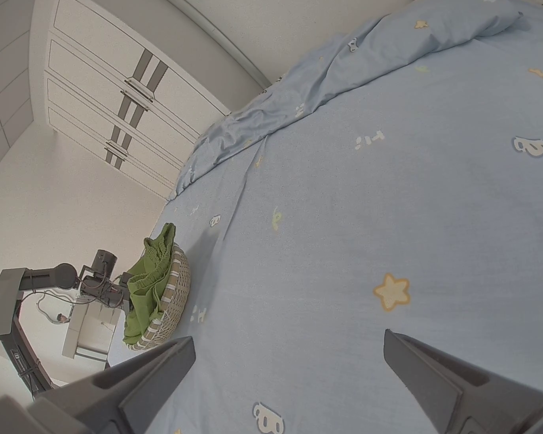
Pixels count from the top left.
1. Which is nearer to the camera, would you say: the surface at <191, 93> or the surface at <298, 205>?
the surface at <298, 205>
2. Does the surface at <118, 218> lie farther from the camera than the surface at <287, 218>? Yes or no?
yes
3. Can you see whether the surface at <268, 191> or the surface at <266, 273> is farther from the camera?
the surface at <268, 191>
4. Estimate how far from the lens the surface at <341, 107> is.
16.2 inches
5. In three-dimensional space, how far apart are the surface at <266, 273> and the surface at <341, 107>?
15.0 inches
